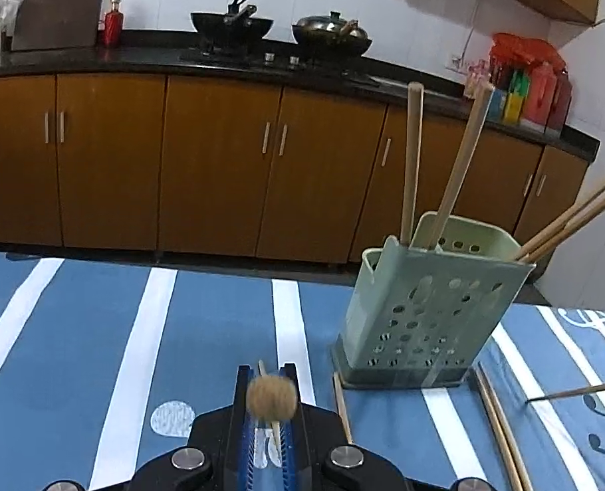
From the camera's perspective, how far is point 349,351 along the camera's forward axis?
1.068 feet

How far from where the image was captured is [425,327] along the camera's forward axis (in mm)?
306

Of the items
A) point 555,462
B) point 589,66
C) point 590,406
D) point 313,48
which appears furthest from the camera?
point 589,66

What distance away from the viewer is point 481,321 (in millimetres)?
314

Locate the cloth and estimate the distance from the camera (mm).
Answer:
(3, 375), 248 mm

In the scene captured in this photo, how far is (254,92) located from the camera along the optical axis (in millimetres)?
1261

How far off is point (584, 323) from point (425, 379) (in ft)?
1.241

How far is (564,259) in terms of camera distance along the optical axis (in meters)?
1.808

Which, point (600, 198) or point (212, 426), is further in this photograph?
point (600, 198)

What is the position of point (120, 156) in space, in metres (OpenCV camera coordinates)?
(-0.604, -0.309, 1.264)

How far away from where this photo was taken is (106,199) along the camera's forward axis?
1.329 meters

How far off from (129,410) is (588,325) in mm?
632

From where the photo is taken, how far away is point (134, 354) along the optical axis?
1.017 feet

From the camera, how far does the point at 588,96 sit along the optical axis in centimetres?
162.6

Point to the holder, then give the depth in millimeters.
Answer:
(429, 315), 300 millimeters

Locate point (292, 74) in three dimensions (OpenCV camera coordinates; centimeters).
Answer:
(-2.3, -56.1, 126.7)

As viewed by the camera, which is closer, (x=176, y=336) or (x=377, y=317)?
(x=377, y=317)

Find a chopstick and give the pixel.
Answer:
[270,400]

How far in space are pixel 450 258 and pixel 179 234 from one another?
4.312 ft

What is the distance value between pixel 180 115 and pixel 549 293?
1.946 m
